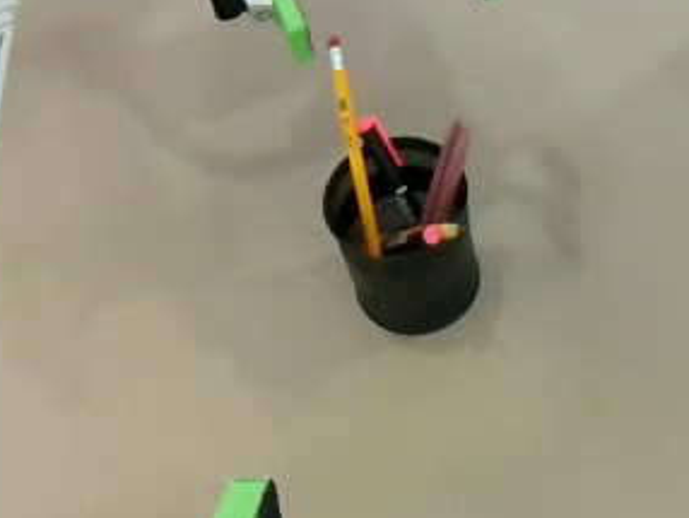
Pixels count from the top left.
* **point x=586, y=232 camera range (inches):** 22
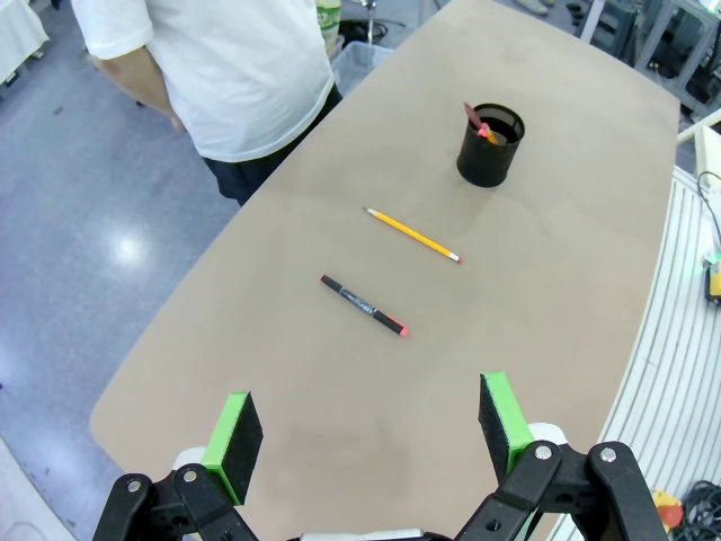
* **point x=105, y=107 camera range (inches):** 80
